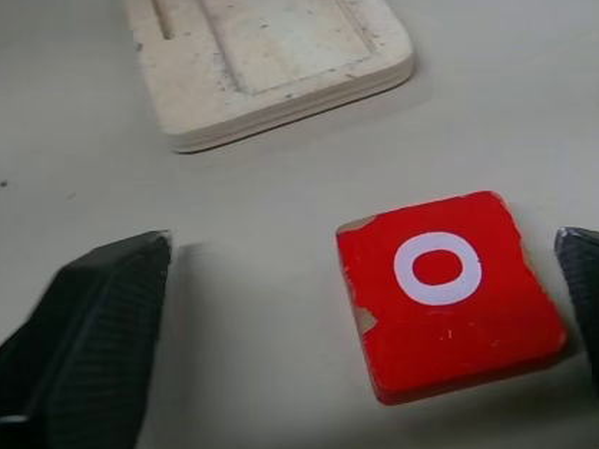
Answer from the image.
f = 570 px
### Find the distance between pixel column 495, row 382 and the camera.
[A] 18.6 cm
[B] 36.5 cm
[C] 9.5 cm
C

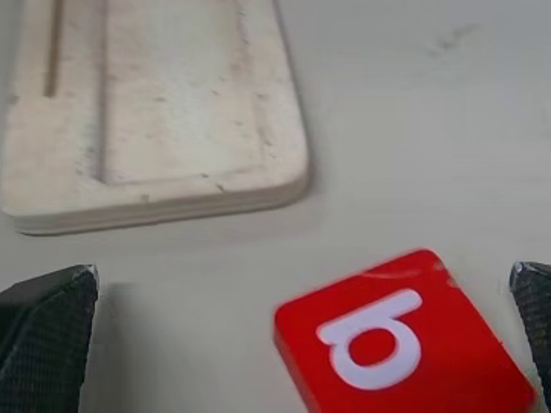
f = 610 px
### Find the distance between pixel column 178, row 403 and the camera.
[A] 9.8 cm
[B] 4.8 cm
A

